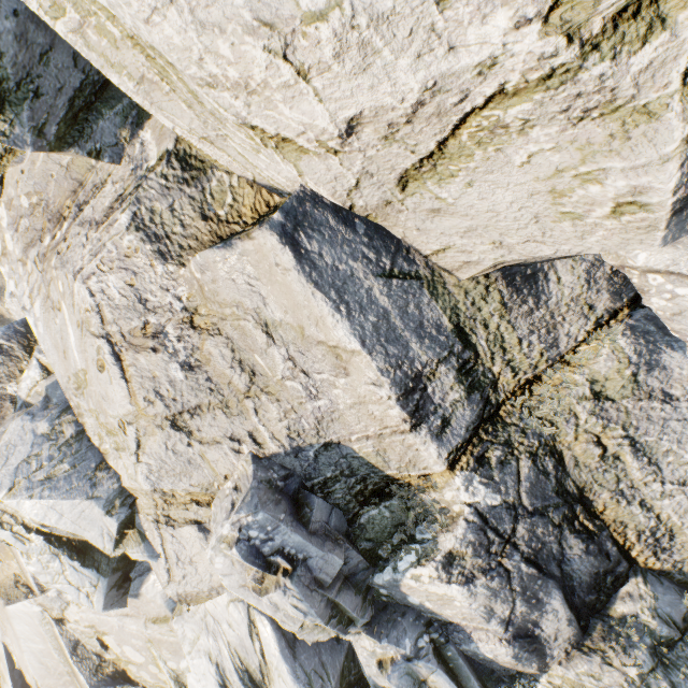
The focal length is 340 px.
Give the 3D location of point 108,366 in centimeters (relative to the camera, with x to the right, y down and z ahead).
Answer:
(-519, 48, 757)

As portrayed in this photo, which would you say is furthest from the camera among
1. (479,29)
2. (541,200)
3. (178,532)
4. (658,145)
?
(178,532)

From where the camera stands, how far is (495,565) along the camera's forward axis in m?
6.70

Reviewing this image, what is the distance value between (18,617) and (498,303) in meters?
18.6

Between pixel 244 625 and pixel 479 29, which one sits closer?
pixel 479 29

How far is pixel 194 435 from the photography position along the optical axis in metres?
7.61

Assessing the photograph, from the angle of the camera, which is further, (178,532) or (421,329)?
(178,532)

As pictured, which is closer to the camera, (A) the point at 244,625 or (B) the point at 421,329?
(B) the point at 421,329

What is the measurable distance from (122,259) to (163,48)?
13.8 ft

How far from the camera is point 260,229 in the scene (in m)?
5.40

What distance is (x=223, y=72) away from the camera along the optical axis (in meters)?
3.79

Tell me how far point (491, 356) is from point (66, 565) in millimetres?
12218

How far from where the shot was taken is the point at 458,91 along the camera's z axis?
3.26 m

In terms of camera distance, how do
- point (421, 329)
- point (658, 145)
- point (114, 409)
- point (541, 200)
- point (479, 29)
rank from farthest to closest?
1. point (114, 409)
2. point (421, 329)
3. point (541, 200)
4. point (658, 145)
5. point (479, 29)

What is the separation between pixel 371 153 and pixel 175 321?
197 inches

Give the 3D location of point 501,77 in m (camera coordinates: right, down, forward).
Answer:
(1.39, -2.35, 3.03)

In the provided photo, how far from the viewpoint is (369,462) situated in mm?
6898

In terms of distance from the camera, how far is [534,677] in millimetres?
7273

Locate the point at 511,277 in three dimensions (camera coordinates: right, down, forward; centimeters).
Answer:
(281, -111, 578)

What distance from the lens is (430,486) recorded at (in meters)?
6.73

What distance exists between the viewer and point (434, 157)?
4.17m

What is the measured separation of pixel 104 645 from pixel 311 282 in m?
14.5

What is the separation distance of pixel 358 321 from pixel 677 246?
4.65 m
